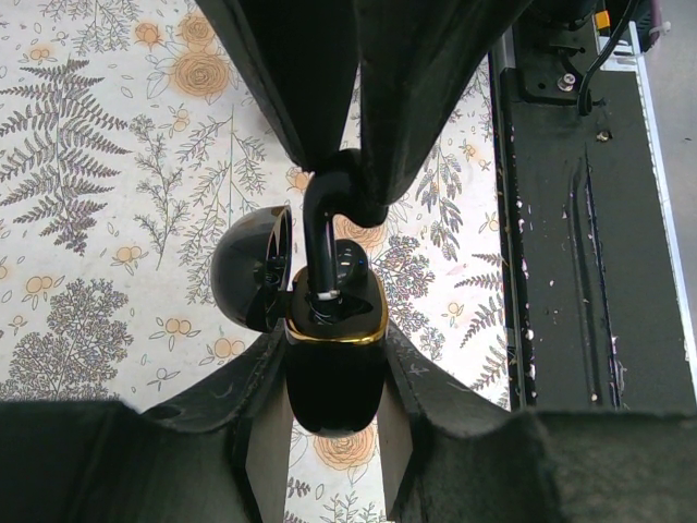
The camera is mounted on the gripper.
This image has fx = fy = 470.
pixel column 188, row 87 depth estimate ... 14.2 in
3D distance between pixel column 188, row 87 and pixel column 416, row 244 ... 8.3 in
farther object (pixel column 353, row 330 | pixel column 498, row 359) ... pixel column 498, row 359
pixel column 255, row 475 z-depth ... 3.0 in
3D dist pixel column 353, row 330 to pixel column 494, row 335 ... 10.2 in
